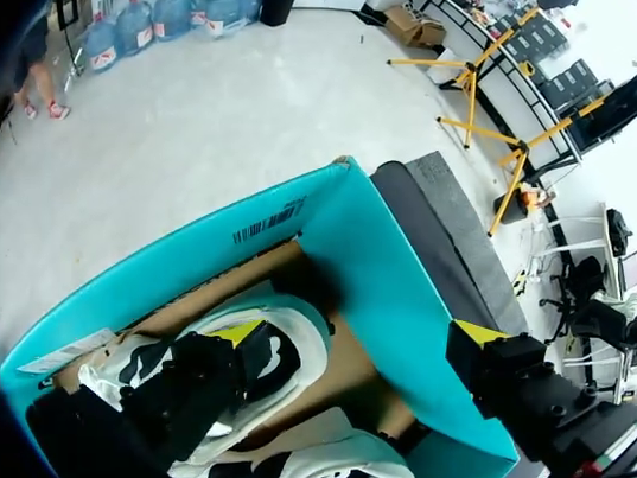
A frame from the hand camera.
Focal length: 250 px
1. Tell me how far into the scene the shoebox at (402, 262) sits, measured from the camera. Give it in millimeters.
I'd say 120mm.
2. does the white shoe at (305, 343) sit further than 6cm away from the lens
Yes.
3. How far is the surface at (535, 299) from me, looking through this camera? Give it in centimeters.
It's 138.7cm away.
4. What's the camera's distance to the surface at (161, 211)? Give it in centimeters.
I'd say 92.7cm.
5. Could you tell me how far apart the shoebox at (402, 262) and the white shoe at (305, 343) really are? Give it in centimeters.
~6.7cm
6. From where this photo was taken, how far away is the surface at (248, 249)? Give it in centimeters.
Somewhere near 17.4cm.
